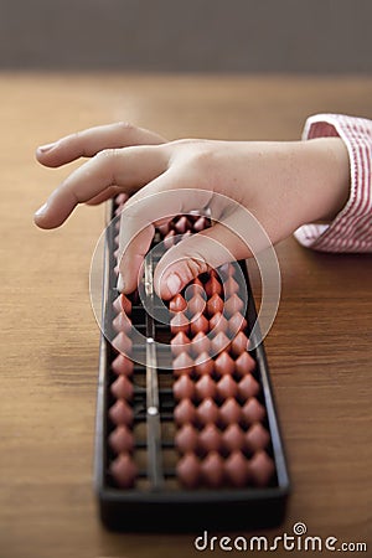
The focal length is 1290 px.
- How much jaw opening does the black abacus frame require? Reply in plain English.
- The black abacus frame is roughly 0.072 m across.
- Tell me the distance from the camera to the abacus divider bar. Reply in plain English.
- In this image, the depth of the abacus divider bar is roughly 0.523 m.
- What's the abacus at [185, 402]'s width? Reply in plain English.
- The span of the abacus at [185, 402] from edge to edge is 0.070 m.
